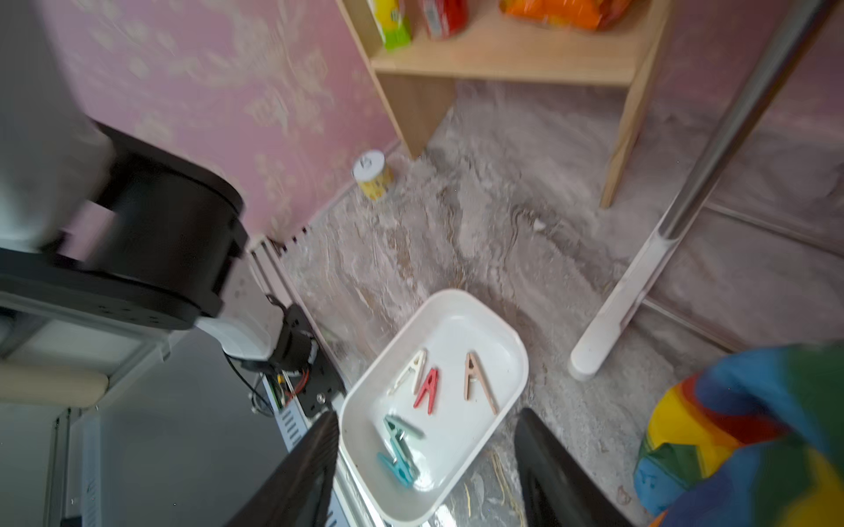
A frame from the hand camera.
end effector tip to the red clothespin seen at 429,387 distance (m): 0.347
